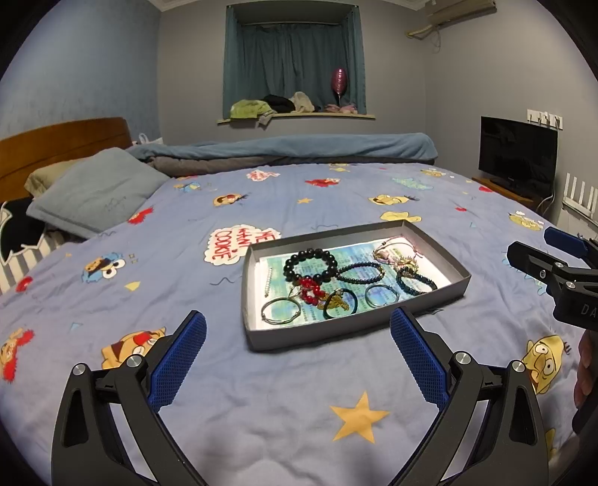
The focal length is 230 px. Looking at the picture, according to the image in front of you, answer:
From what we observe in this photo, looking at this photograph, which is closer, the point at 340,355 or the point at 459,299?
the point at 340,355

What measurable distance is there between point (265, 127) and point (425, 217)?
2.028 meters

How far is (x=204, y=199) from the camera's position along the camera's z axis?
71.1 cm

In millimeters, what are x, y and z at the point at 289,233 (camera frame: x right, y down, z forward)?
(-20, -28, 471)

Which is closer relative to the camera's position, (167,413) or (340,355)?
(167,413)

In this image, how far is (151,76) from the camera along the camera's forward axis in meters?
1.443

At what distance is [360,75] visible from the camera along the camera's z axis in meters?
1.852

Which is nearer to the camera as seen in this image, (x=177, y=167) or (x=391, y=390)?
(x=391, y=390)

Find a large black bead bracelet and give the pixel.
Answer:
[310, 265]

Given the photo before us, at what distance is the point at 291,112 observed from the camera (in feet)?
6.761

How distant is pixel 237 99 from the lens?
2010 mm

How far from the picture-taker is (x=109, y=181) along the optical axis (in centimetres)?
66.7

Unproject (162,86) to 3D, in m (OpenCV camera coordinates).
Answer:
(-1.424, -1.675, 1.648)

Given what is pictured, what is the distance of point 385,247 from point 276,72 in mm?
2843

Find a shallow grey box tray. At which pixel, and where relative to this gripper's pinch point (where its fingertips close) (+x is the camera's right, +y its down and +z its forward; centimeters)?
[351,329], offset (5.8, 5.5, 10.5)

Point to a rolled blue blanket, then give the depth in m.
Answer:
(299,150), 1.143 m

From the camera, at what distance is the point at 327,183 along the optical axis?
2.622 feet

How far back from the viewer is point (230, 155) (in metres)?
1.096

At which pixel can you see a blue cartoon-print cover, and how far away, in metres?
[262, 404], 0.168 metres

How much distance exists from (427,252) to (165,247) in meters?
0.511

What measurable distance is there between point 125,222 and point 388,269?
0.685 m
